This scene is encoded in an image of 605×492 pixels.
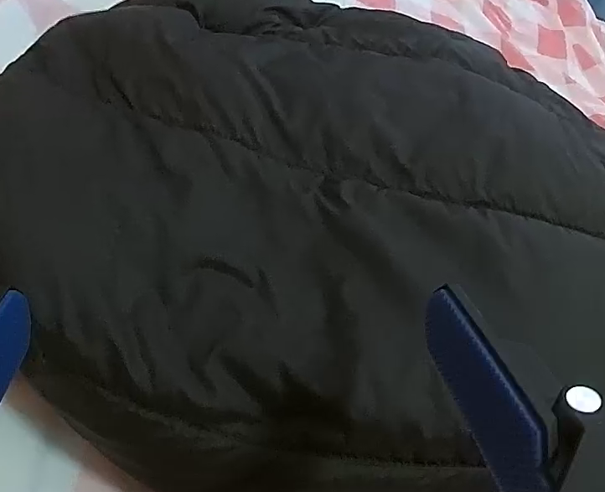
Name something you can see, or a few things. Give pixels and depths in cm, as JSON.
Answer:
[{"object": "folded black jacket", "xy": [312, 205], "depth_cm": 18.0}]

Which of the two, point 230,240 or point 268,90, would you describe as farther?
point 268,90

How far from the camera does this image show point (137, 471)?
14.6 cm

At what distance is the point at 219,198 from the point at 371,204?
5.4 cm

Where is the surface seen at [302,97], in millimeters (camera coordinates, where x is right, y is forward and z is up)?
(0, 199, 58)

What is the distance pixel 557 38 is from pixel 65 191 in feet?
2.56

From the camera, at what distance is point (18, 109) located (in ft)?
0.54

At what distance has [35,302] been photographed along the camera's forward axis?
0.434 feet

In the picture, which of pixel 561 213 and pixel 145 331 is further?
pixel 561 213

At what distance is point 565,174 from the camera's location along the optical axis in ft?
0.74

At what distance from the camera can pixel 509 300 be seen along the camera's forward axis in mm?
182

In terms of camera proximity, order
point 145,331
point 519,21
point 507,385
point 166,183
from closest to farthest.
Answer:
point 507,385 < point 145,331 < point 166,183 < point 519,21

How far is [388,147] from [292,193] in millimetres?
46

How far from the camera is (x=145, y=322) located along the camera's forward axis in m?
0.14

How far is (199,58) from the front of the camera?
196 mm

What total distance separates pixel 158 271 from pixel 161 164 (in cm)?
4.2

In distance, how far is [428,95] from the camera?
22.4 cm

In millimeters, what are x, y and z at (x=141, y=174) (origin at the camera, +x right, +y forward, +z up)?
(-54, 166, 23)
